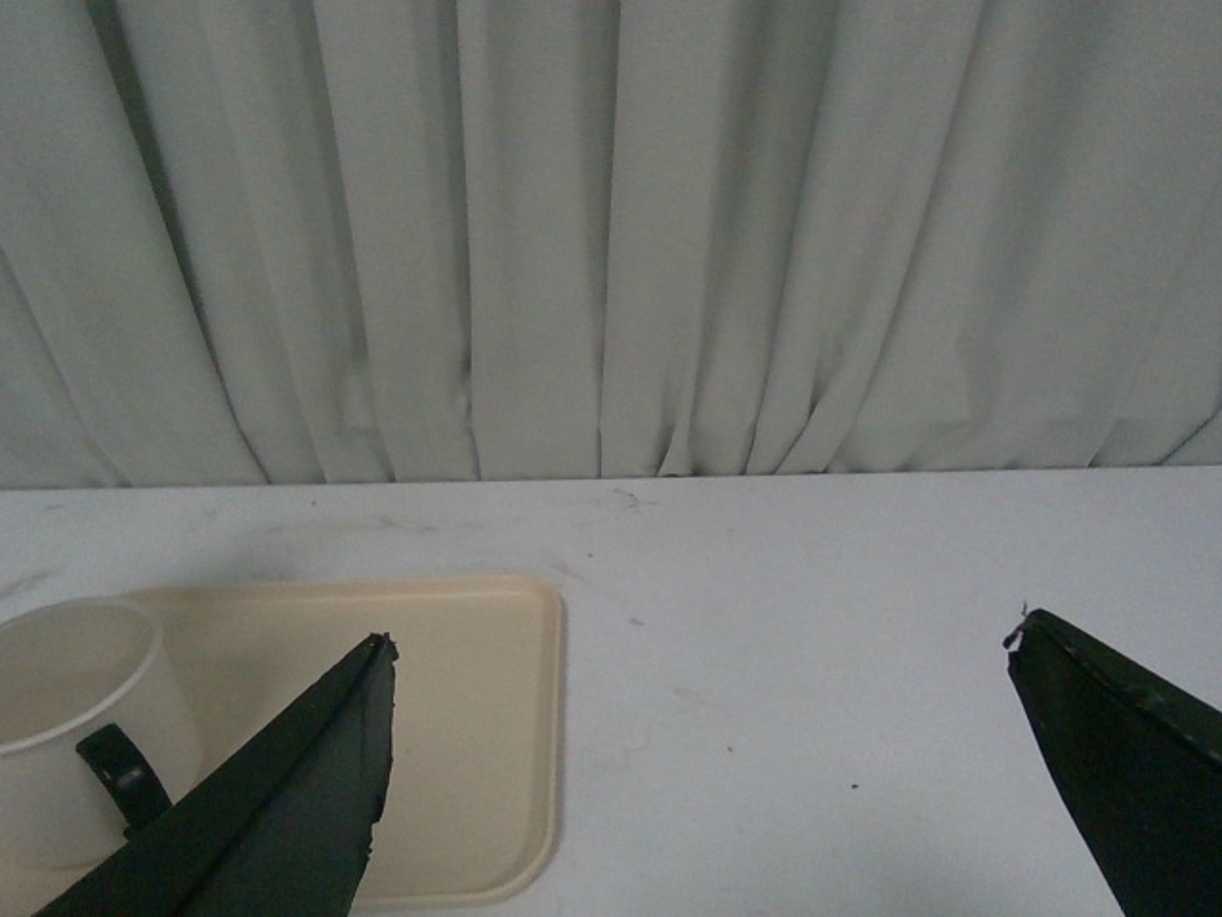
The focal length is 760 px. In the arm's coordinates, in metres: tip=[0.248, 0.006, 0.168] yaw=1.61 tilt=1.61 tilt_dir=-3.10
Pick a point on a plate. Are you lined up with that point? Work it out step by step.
Plate: pixel (440, 705)
Going straight down, the gripper lands: below the image
Error right in the image ≈ -0.111 m
Error up in the image ≈ 0.240 m
Image right, in the arm's axes = (cos(yaw), sin(yaw)) = (cos(1.61), sin(1.61)) = (-0.039, 0.999)
Image up, in the arm's axes = (-sin(yaw), cos(yaw)) = (-0.999, -0.039)
Move = error right × image right + error up × image up = -0.111 × (-0.039, 0.999) + 0.240 × (-0.999, -0.039) = (-0.235, -0.120) m
Goal = tip + move = (0.248, 0.006) + (-0.235, -0.120) = (0.013, -0.114) m
Length of the move = √((-0.235)² + (-0.120)²) = 0.264 m
Lined up (within 0.02 m)? 0.264 ≥ 0.02, so no
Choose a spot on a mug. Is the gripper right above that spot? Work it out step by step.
Mug: pixel (75, 690)
Going straight down, the gripper lands: below the image
Error right in the image ≈ -0.291 m
Error up in the image ≈ 0.214 m
Image right, in the arm's axes = (cos(yaw), sin(yaw)) = (cos(1.61), sin(1.61)) = (-0.039, 0.999)
Image up, in the arm's axes = (-sin(yaw), cos(yaw)) = (-0.999, -0.039)
Move = error right × image right + error up × image up = -0.291 × (-0.039, 0.999) + 0.214 × (-0.999, -0.039) = (-0.202, -0.299) m
Goal = tip + move = (0.248, 0.006) + (-0.202, -0.299) = (0.046, -0.293) m
Length of the move = √((-0.202)² + (-0.299)²) = 0.361 m
Lined up (within 0.02 m)? 0.361 ≥ 0.02, so no
